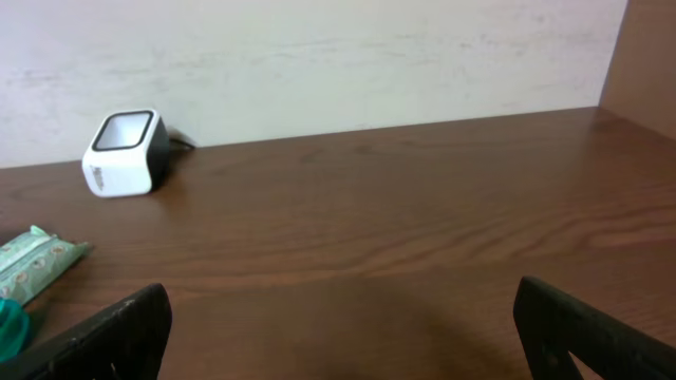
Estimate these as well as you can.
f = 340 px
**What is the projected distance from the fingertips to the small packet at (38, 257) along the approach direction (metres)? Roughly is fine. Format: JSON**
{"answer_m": 0.20}

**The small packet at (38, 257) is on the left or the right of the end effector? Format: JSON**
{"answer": "left"}

